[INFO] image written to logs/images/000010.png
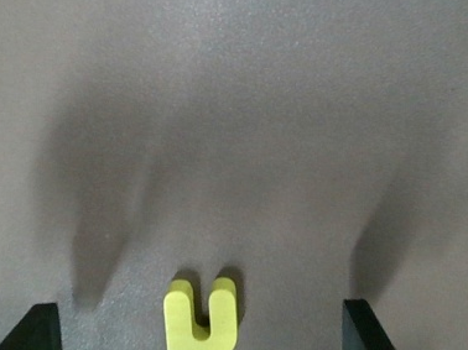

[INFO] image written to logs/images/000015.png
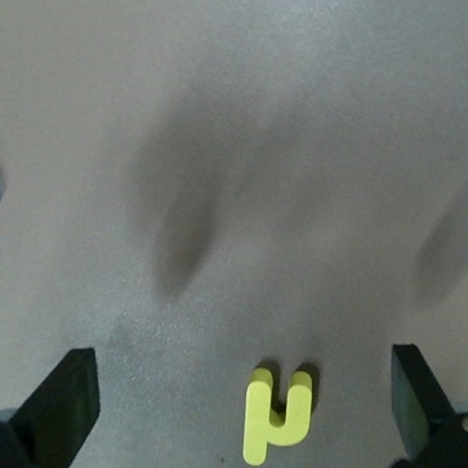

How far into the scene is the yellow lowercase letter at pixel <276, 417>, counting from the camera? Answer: about 179 millimeters
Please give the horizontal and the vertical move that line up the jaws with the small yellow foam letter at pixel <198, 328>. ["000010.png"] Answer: left 1 millimeter and down 3 millimeters
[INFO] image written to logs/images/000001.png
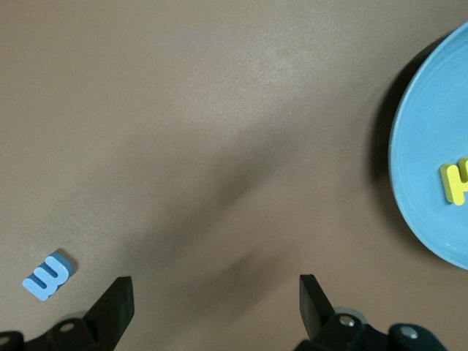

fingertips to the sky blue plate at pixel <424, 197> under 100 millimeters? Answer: no
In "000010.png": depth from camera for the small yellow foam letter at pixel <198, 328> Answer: about 157 millimeters
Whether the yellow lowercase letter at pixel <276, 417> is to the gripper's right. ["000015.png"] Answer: yes
